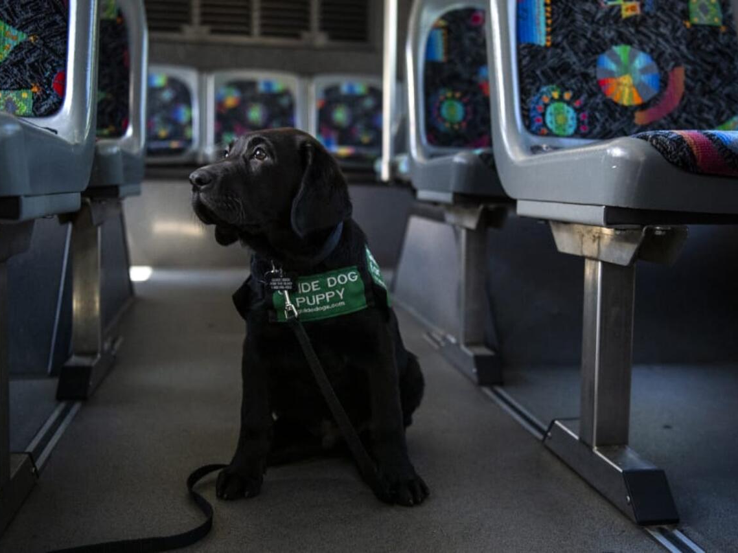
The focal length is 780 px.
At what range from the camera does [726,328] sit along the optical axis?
2.51 m

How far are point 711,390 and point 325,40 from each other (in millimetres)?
5726

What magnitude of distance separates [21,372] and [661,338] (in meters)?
1.94

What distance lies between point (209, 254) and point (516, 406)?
121 inches

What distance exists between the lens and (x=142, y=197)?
4732 mm

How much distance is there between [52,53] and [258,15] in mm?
5894

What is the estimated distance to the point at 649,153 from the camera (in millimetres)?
1174

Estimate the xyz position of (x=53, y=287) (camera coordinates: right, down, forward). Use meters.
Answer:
(-0.96, 0.03, 2.36)

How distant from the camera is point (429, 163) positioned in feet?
8.23

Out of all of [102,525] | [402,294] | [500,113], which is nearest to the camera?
[102,525]

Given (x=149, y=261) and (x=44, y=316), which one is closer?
(x=44, y=316)

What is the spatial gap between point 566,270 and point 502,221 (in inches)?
13.7

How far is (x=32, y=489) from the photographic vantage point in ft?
4.68

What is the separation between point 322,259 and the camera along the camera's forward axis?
1.41m

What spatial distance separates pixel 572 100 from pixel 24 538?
1379 mm

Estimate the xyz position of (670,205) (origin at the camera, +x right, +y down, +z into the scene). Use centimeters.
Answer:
(46, -11, 119)

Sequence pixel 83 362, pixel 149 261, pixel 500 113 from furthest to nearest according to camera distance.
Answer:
pixel 149 261, pixel 83 362, pixel 500 113

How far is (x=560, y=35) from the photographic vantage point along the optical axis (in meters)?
1.75

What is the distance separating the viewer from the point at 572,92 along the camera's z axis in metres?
1.74

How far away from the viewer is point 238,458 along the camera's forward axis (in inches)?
56.8

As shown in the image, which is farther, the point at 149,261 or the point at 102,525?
the point at 149,261

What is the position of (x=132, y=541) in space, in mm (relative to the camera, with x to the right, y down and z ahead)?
(-355, 397, 1166)

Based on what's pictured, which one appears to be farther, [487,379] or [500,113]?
[487,379]
